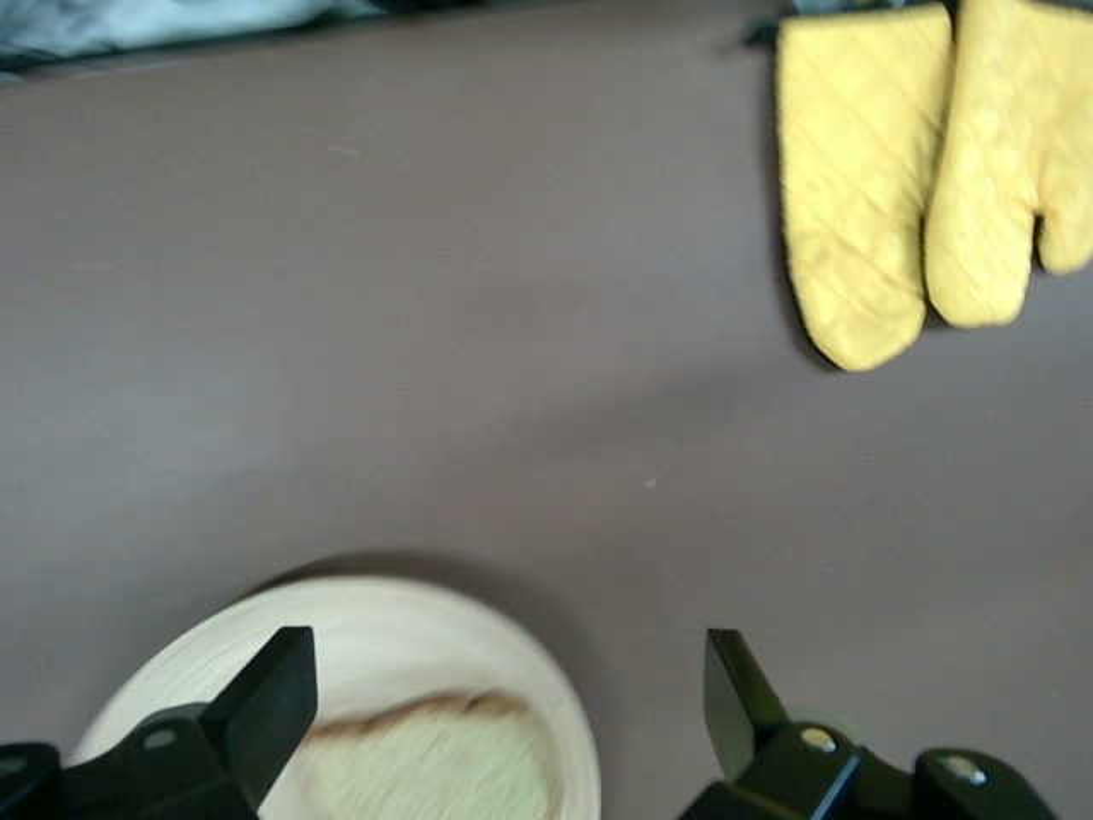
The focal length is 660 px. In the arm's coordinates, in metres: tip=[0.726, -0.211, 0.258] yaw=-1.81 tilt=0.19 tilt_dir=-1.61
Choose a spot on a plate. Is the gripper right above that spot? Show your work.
Plate: at (393, 634)
Going straight down, the gripper lands at: (458, 496)
Error right in the image ≈ -0.041 m
Error up in the image ≈ -0.075 m
Image right, in the arm's axes = (cos(yaw), sin(yaw)) = (cos(-1.81), sin(-1.81)) = (-0.237, -0.972)
Image up, in the arm's axes = (-sin(yaw), cos(yaw)) = (0.972, -0.237)
Move = error right · image right + error up · image up = -0.041 · (-0.237, -0.972) + (-0.075) · (0.972, -0.237) = (-0.063, 0.058) m
Target = tip + move = (0.726, -0.211) + (-0.063, 0.058) = (0.663, -0.153) m
Distance to move = √((-0.063)² + 0.058²) = 0.086 m
Lined up (within 0.02 m)? 0.086 ≥ 0.02, so no
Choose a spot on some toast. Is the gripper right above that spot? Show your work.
Toast: at (434, 769)
Going straight down, the gripper lands at: (458, 496)
Error right in the image ≈ -0.020 m
Error up in the image ≈ -0.157 m
Image right, in the arm's axes = (cos(yaw), sin(yaw)) = (cos(-1.81), sin(-1.81)) = (-0.237, -0.972)
Image up, in the arm's axes = (-sin(yaw), cos(yaw)) = (0.972, -0.237)
Move = error right · image right + error up · image up = -0.020 · (-0.237, -0.972) + (-0.157) · (0.972, -0.237) = (-0.148, 0.057) m
Target = tip + move = (0.726, -0.211) + (-0.148, 0.057) = (0.578, -0.154) m
Distance to move = √((-0.148)² + 0.057²) = 0.159 m
Lined up (within 0.02 m)? 0.159 ≥ 0.02, so no
